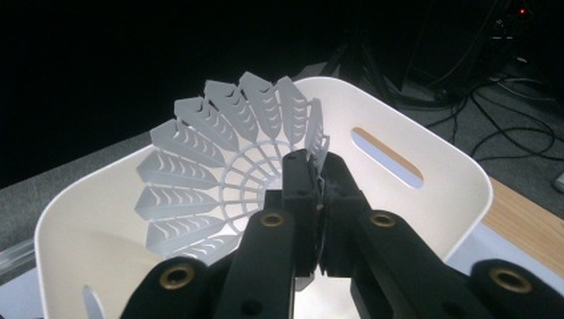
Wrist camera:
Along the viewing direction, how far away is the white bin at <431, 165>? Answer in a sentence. From where the picture was taken, the white bin at <431, 165> is about 0.229 m away.
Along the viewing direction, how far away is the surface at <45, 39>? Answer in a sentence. From where the picture was taken, the surface at <45, 39> is about 0.805 m away.
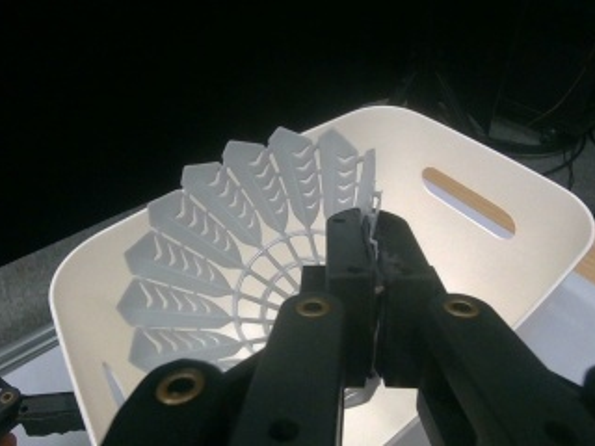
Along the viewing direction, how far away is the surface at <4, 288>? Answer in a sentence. From where the picture was taken, the surface at <4, 288> is about 1.279 m away.
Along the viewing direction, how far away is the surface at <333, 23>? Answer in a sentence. From where the picture was taken, the surface at <333, 23> is about 1.224 m away.
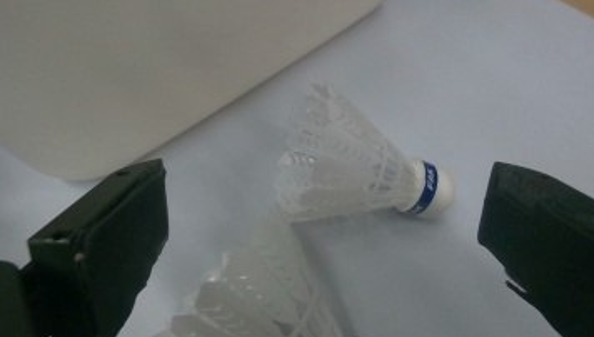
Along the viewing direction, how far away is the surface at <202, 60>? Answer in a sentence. From where the picture was taken, the surface at <202, 60> is about 0.151 m away.
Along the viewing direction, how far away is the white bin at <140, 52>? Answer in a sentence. From where the picture was taken, the white bin at <140, 52> is about 0.126 m away.
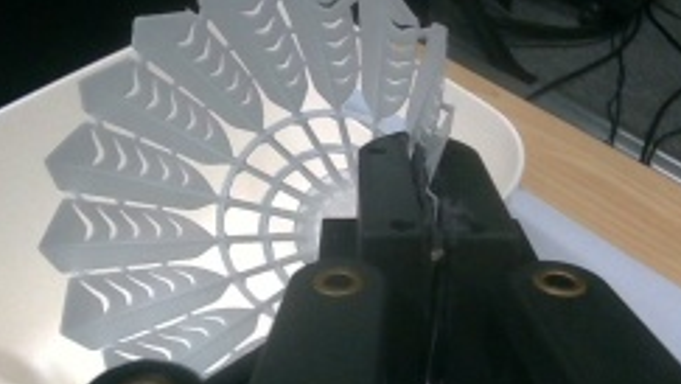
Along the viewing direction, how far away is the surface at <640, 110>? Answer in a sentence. From where the picture was taken, the surface at <640, 110> is about 1.362 m away.
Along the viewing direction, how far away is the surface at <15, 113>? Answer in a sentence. From where the picture was taken, the surface at <15, 113> is about 0.266 m away.
